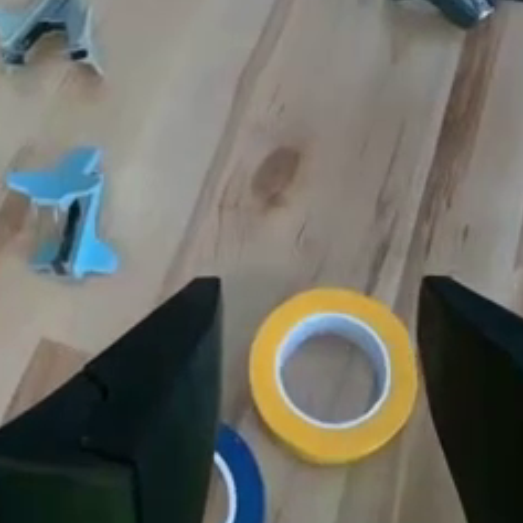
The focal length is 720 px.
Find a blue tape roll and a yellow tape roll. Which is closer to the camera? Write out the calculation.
Blue tape roll: at (241, 521), depth: about 24.1 cm
Yellow tape roll: at (329, 312), depth: about 27.2 cm
Compare the depths: 24.1 < 27.2
Closer: blue tape roll
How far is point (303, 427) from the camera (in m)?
0.252
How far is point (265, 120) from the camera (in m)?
0.341
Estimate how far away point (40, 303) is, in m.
0.301
